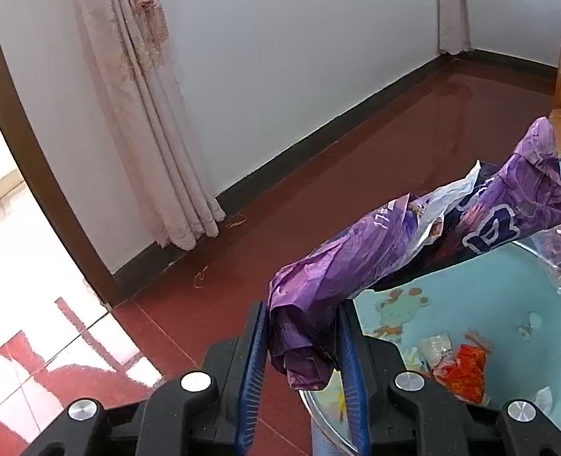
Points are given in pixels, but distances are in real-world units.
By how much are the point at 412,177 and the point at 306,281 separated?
142.2cm

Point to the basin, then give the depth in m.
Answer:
[512, 362], 0.292 m

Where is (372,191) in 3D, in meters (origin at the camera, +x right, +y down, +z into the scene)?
(0.345, -0.136, 1.380)

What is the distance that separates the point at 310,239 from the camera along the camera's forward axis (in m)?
1.232

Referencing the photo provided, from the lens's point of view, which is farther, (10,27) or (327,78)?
(327,78)

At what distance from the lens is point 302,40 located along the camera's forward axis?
1320mm

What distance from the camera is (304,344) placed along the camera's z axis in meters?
0.104

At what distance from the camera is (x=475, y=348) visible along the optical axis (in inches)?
13.20

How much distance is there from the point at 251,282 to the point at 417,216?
1.025 m

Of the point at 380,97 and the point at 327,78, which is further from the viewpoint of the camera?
the point at 380,97

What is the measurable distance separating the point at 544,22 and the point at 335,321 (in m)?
2.706

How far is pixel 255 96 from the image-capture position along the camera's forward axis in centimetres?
126.5

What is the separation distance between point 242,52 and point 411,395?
125.2 cm

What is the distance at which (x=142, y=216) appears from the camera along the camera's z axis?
1.071 metres

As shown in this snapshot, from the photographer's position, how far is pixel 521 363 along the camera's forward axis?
0.277 m

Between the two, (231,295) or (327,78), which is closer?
(231,295)

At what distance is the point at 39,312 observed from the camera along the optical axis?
1.159 meters

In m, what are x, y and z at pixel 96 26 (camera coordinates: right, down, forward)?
(-0.433, -0.462, 0.700)
